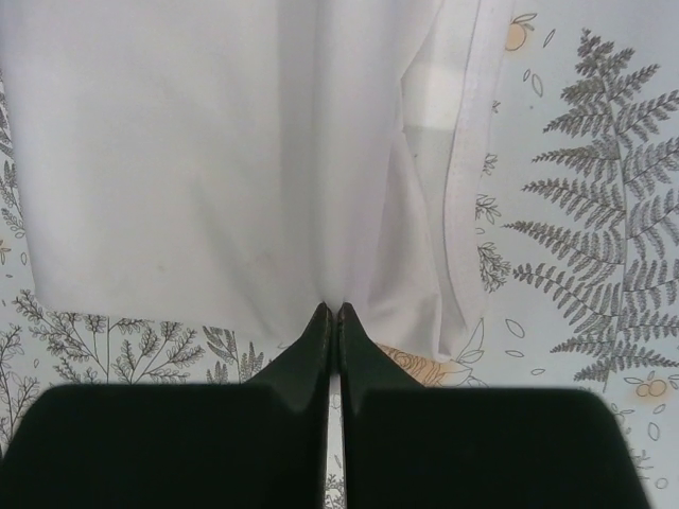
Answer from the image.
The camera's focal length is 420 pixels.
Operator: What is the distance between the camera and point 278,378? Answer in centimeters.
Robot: 8.2 cm
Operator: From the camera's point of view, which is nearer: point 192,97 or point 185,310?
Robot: point 192,97
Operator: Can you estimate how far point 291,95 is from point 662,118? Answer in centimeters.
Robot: 15.4 cm
